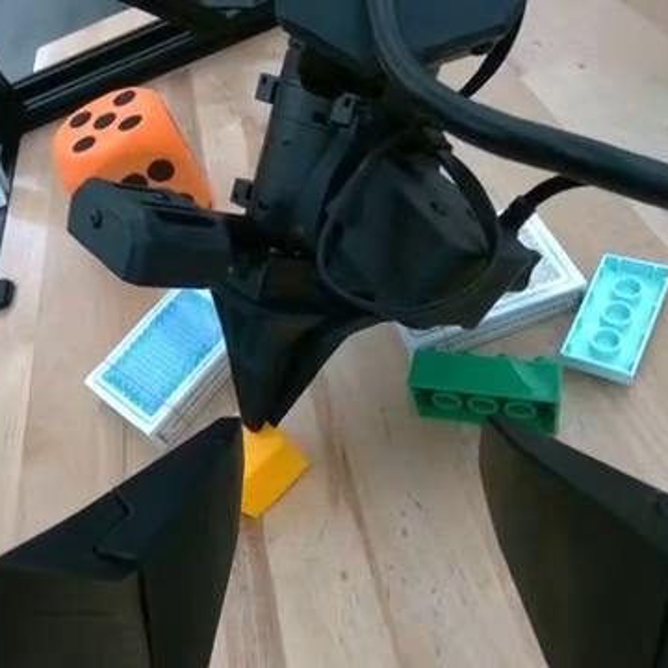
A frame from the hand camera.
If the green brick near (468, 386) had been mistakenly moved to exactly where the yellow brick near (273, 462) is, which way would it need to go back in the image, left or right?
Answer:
right
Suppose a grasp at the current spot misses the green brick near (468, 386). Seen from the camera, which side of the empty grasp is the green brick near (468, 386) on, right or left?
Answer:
right
